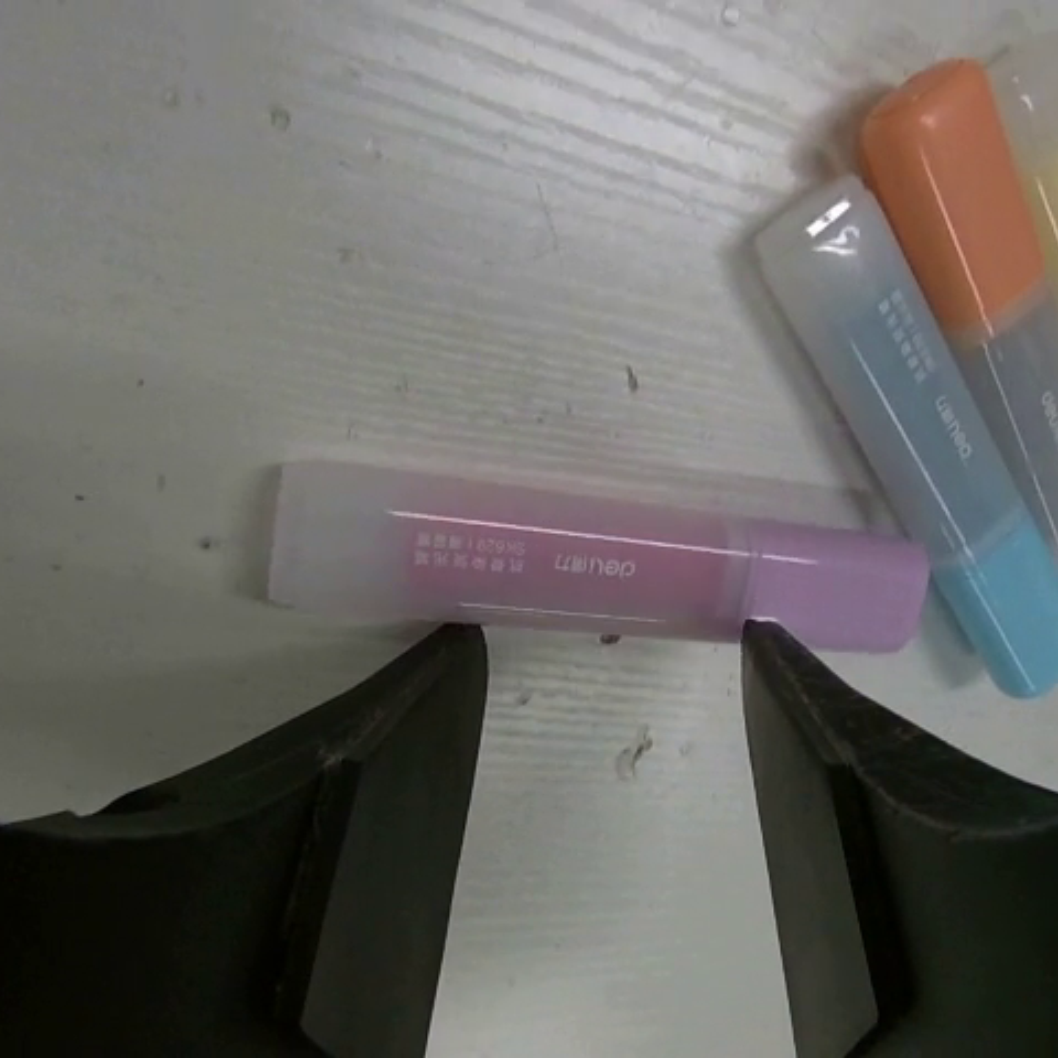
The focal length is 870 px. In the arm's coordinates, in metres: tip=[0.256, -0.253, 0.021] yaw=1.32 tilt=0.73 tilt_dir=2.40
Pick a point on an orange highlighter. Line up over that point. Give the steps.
Orange highlighter: pixel (940, 170)
Where the gripper would land: (611, 635)
Offset right in the image ≈ 0.057 m
Offset up in the image ≈ 0.076 m
Image right, in the arm's axes = (cos(yaw), sin(yaw)) = (cos(1.32), sin(1.32)) = (0.248, 0.969)
Image up, in the arm's axes = (-sin(yaw), cos(yaw)) = (-0.969, 0.248)
Move = offset right · image right + offset up · image up = 0.057 · (0.248, 0.969) + 0.076 · (-0.969, 0.248) = (-0.060, 0.074) m
Target = tip + move = (0.256, -0.253) + (-0.060, 0.074) = (0.196, -0.179) m
Distance to move = √((-0.060)² + 0.074²) = 0.095 m
Lined up to begin with (within 0.02 m)? 0.095 ≥ 0.02, so no
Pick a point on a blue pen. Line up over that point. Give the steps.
Blue pen: pixel (838, 274)
Where the gripper would land: (611, 635)
Offset right in the image ≈ 0.043 m
Offset up in the image ≈ 0.061 m
Image right, in the arm's axes = (cos(yaw), sin(yaw)) = (cos(1.32), sin(1.32)) = (0.248, 0.969)
Image up, in the arm's axes = (-sin(yaw), cos(yaw)) = (-0.969, 0.248)
Move = offset right · image right + offset up · image up = 0.043 · (0.248, 0.969) + 0.061 · (-0.969, 0.248) = (-0.048, 0.057) m
Target = tip + move = (0.256, -0.253) + (-0.048, 0.057) = (0.208, -0.196) m
Distance to move = √((-0.048)² + 0.057²) = 0.075 m
Lined up to begin with (within 0.02 m)? 0.075 ≥ 0.02, so no
